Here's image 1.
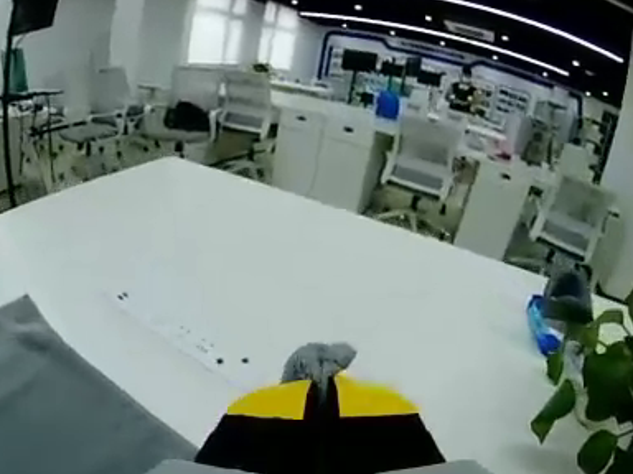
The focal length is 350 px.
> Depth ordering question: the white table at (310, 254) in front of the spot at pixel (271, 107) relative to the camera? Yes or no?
Yes
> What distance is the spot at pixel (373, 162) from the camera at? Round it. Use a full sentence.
The scene depth at the spot at pixel (373, 162) is 2.7 m.
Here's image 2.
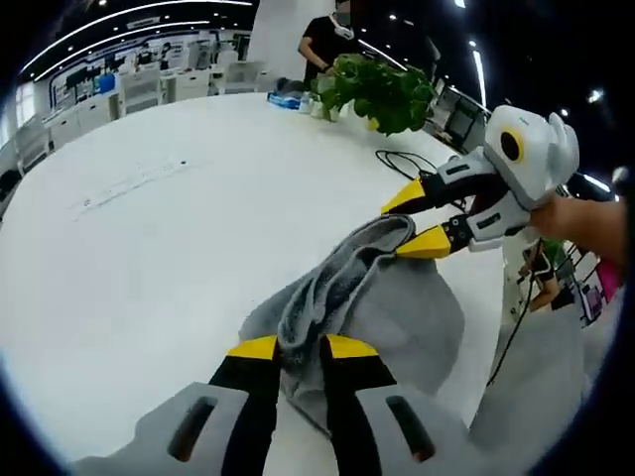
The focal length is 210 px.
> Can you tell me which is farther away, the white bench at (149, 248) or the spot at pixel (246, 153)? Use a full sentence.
When the white bench at (149, 248) and the spot at pixel (246, 153) are compared by camera distance, the farther is the spot at pixel (246, 153).
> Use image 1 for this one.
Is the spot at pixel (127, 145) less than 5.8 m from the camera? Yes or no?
Yes
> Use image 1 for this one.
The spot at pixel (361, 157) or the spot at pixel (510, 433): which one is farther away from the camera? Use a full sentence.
Between the spot at pixel (361, 157) and the spot at pixel (510, 433), the more distant from the lens is the spot at pixel (361, 157).
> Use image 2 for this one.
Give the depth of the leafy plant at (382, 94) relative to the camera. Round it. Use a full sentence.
The camera sees the leafy plant at (382, 94) at a depth of 0.4 m.
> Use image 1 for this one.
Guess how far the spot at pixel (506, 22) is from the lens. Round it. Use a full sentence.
The estimated depth of the spot at pixel (506, 22) from the camera is 4.3 m.
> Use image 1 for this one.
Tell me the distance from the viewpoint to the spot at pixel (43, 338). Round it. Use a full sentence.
The camera's distance to the spot at pixel (43, 338) comes out to 0.4 m.
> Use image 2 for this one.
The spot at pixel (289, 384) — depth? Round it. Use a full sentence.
Measured from the camera, the spot at pixel (289, 384) is 0.1 m away.
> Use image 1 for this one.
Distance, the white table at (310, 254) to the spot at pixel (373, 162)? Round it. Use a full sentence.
The actual distance between the white table at (310, 254) and the spot at pixel (373, 162) is close to 2.1 m.
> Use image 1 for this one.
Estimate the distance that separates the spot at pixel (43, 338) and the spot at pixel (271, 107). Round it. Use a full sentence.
From the spot at pixel (43, 338) to the spot at pixel (271, 107) it is 2.6 m.
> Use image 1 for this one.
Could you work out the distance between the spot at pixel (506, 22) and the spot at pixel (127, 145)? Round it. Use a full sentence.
The direct distance between the spot at pixel (506, 22) and the spot at pixel (127, 145) works out to 5.9 m.
